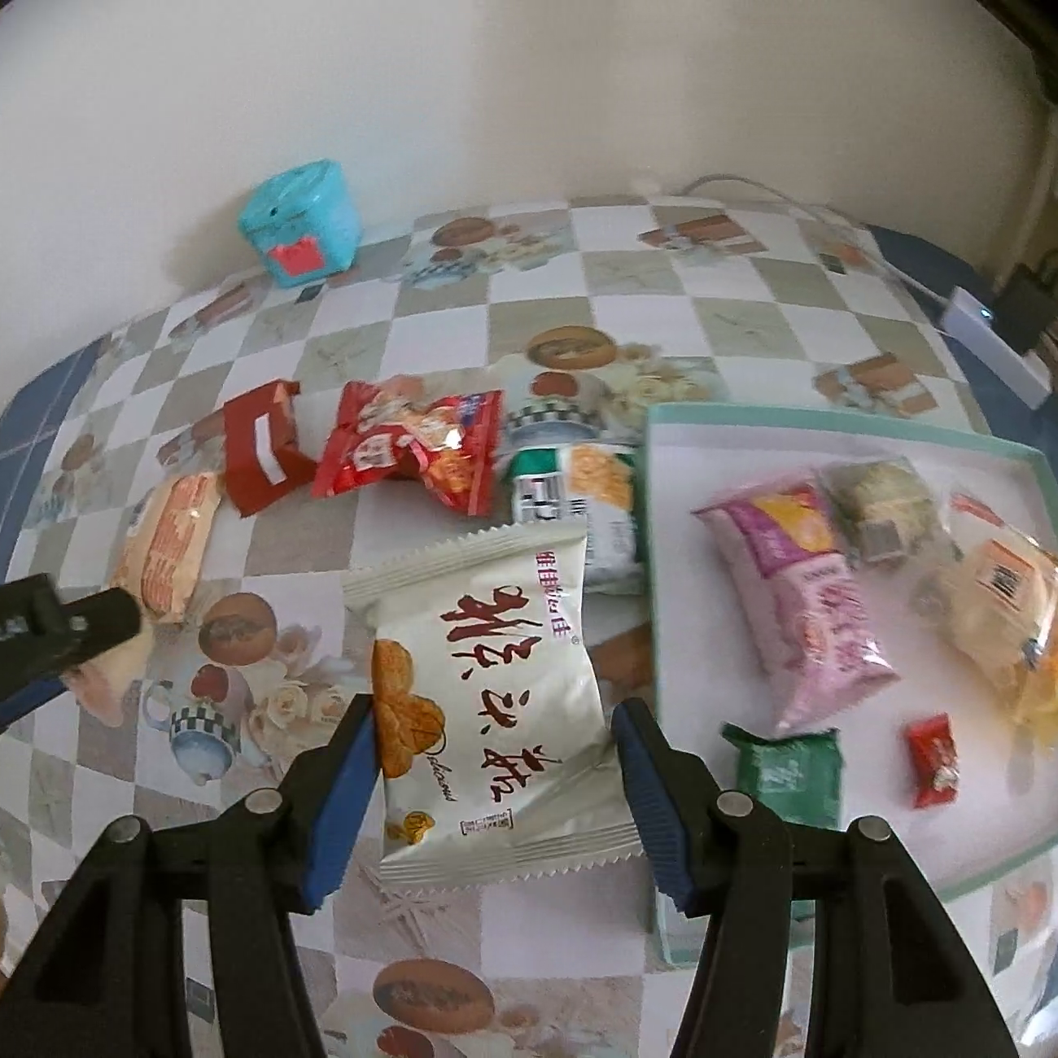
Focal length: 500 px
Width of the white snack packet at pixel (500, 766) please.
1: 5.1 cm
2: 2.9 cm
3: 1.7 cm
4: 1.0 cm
1
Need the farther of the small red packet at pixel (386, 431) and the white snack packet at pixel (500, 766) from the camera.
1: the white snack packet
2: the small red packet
2
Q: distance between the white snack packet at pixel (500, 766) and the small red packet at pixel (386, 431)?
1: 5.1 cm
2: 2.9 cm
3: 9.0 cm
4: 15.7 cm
4
